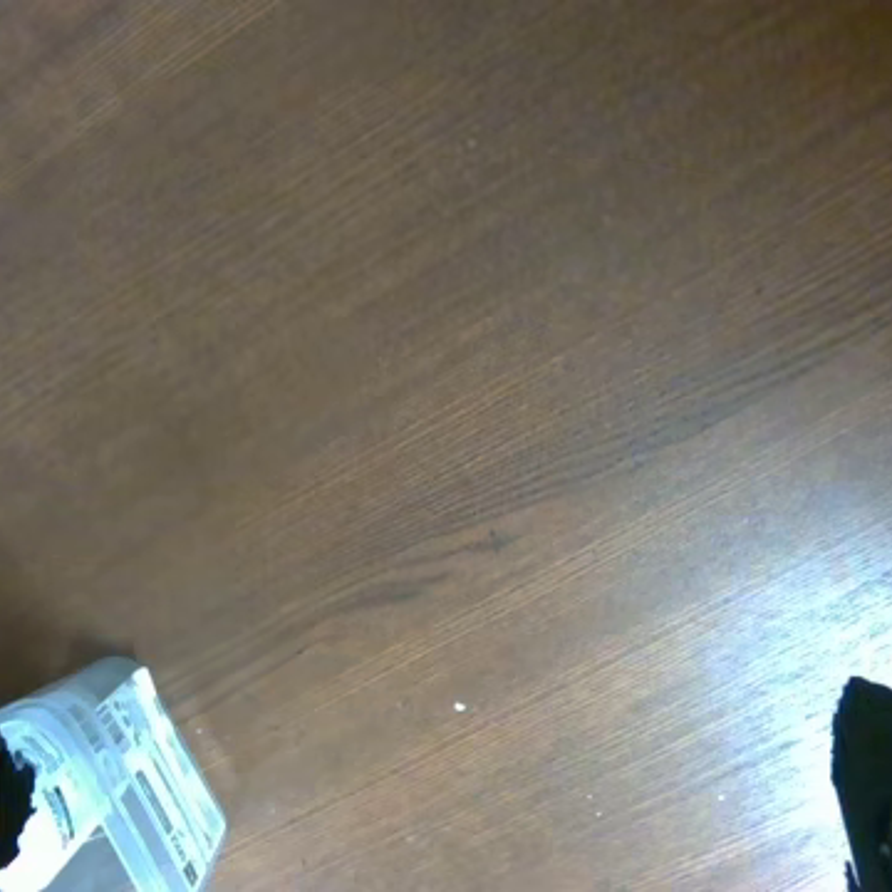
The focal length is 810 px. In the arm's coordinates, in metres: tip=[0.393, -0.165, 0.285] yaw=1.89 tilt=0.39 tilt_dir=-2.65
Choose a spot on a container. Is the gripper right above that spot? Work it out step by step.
Container: at (127, 828)
Going straight down, the gripper lands at: (431, 486)
Error right in the picture ≈ -0.118 m
Error up in the picture ≈ -0.130 m
Picture right, in the arm's axes = (cos(yaw), sin(yaw)) = (cos(1.89), sin(1.89)) = (-0.314, 0.949)
Picture up, in the arm's axes = (-sin(yaw), cos(yaw)) = (-0.949, -0.314)
Move = error right × picture right + error up × picture up = -0.118 × (-0.314, 0.949) + (-0.130) × (-0.949, -0.314) = (0.160, -0.071) m
New position = tip + move = (0.393, -0.165) + (0.160, -0.071) = (0.553, -0.236) m
Length of the move = √(0.160² + (-0.071)²) = 0.175 m
Lined up (within 0.02 m)? 0.175 ≥ 0.02, so no
